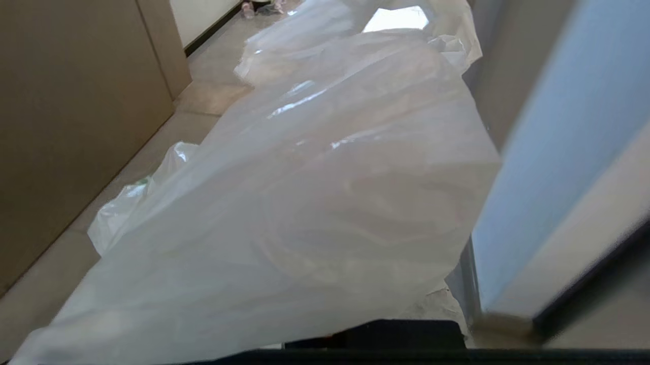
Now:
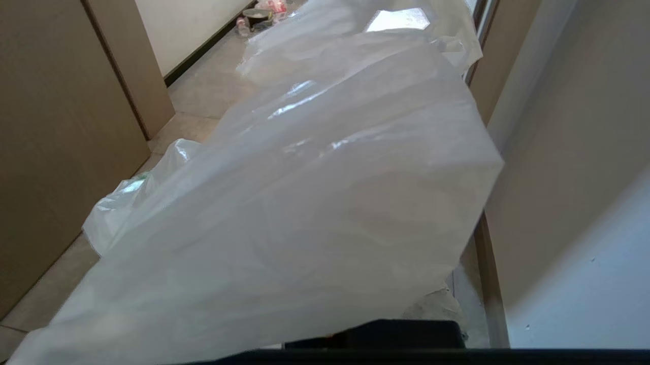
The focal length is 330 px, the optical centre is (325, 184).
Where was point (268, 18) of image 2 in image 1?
[270, 2]
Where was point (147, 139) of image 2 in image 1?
[172, 99]
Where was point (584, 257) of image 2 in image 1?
[512, 141]
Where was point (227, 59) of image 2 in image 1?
[235, 38]
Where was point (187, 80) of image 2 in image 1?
[201, 54]
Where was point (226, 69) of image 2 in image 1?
[234, 46]
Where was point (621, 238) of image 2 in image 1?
[530, 117]
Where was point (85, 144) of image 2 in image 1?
[127, 92]
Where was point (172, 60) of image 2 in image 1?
[191, 34]
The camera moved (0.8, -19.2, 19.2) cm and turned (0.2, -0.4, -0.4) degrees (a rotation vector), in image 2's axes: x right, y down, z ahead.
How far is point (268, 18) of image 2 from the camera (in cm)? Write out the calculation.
Same point in image 1: (270, 2)
Lens distortion: small
With the camera's turn undone = (270, 2) rotated by (-0.2, 0.4, 0.4) degrees = (274, 3)
Shift in y = 3 - 18 = -15 px
Pixels from centre = 3 - 184 = -181 px
Depth = (focal length · move down - pixels from centre · move ahead) / shift = (330 · (-19.2) - (-181) · 19.2) / (-15) = (-6336 - (-3475.2)) / (-15) = -2860.8 / (-15) = 190.7 cm
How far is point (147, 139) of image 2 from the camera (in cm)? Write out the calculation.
Same point in image 1: (172, 99)
Lens distortion: small
With the camera's turn undone = (172, 99) rotated by (-0.2, 0.4, 0.4) degrees = (176, 99)
Shift in y = 99 - 139 = -40 px
Pixels from centre = 99 - 184 = -85 px
Depth = (focal length · move down - pixels from centre · move ahead) / shift = (330 · (-19.2) - (-85) · 19.2) / (-40) = (-6336 - (-1632)) / (-40) = -4704 / (-40) = 117.6 cm
